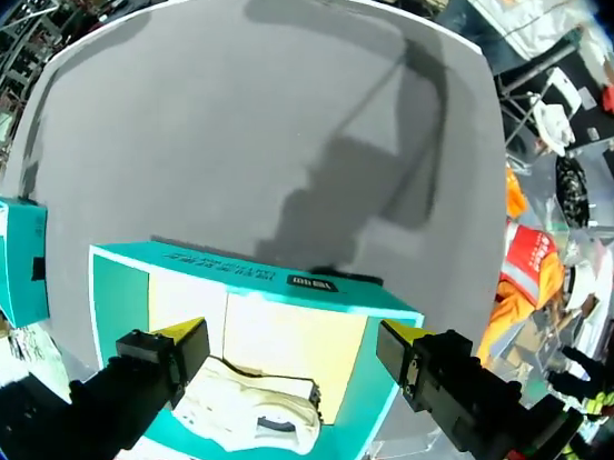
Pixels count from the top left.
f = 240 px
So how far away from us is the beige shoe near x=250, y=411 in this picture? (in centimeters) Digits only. 23.4
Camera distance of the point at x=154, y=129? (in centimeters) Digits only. 32.7
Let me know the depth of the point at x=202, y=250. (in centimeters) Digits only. 32.9
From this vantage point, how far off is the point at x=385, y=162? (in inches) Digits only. 13.5
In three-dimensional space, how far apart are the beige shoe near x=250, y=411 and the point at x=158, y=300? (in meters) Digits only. 0.226
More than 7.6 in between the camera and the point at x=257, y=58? Yes.
